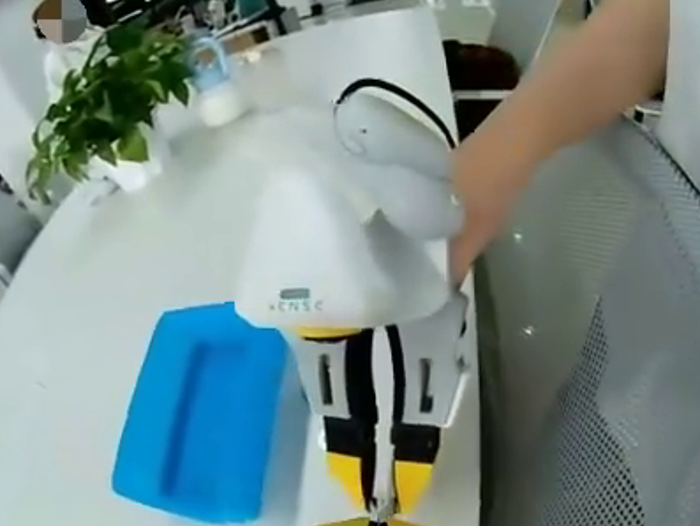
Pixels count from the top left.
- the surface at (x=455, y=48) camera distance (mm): 917
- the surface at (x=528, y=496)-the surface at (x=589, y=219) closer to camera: surface at (x=528, y=496)
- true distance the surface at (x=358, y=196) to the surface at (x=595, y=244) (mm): 202
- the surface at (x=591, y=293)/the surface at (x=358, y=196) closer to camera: surface at (x=358, y=196)
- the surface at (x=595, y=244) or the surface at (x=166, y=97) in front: surface at (x=595, y=244)
